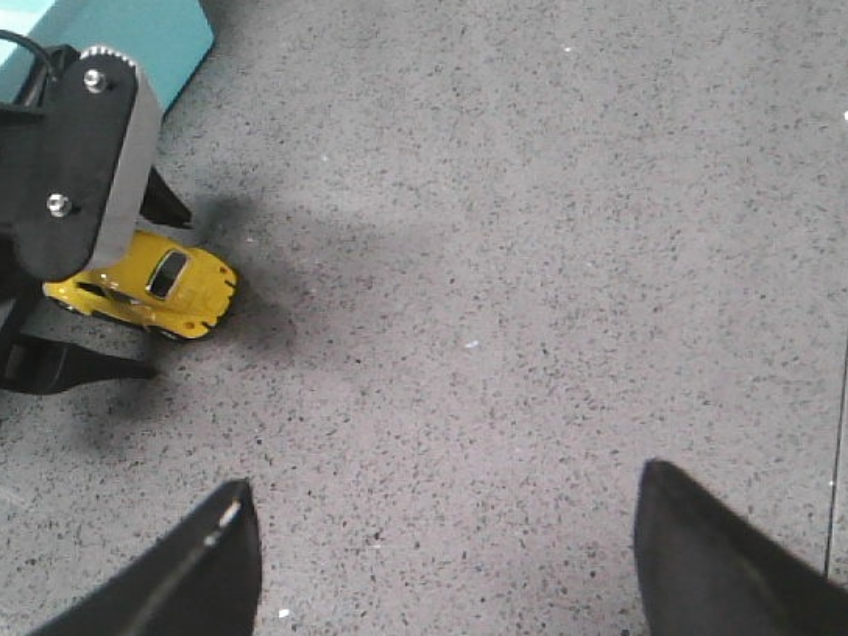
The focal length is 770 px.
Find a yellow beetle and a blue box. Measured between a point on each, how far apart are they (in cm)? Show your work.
Yellow beetle: pixel (169, 289), depth ≈ 37.1 cm
Blue box: pixel (134, 8), depth ≈ 43.4 cm
Difference across the image ≈ 16.5 cm
Depth difference = 43.4 - 37.1 = 6.3 cm
Total distance = √(difference across the image² + depth difference²) = √(16.5² + 6.3²) = 17.7 cm
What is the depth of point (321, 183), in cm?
42.7
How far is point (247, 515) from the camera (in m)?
0.10
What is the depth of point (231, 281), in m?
0.39
